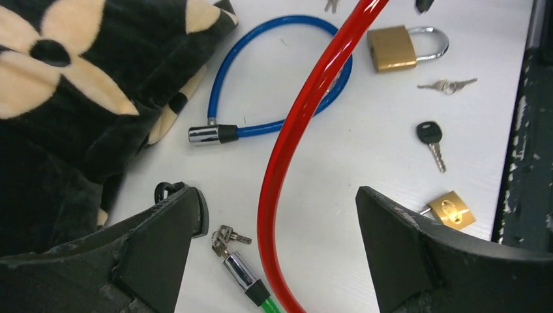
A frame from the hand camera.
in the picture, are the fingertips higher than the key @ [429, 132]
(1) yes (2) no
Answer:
(2) no
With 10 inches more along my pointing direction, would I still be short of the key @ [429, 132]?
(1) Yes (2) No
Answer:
(2) No
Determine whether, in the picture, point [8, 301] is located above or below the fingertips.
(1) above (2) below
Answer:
(2) below
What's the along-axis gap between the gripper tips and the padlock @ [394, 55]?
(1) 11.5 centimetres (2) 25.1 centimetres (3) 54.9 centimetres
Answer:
(2) 25.1 centimetres
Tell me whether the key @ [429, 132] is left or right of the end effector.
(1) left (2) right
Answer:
(2) right
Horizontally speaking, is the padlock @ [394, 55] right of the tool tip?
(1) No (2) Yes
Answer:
(2) Yes
